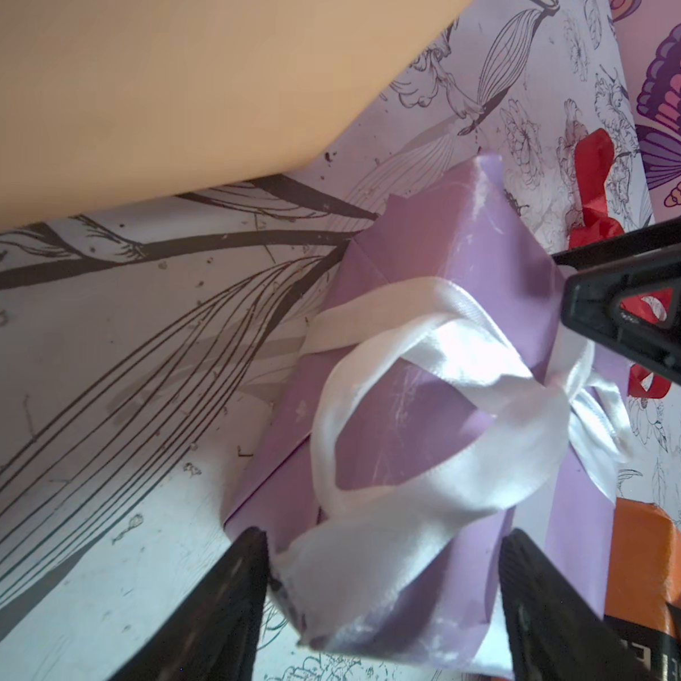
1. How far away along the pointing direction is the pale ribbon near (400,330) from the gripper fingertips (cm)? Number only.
2.7
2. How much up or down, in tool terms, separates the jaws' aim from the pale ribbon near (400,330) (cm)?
4.4 up
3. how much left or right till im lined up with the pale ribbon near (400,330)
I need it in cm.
0.3 right
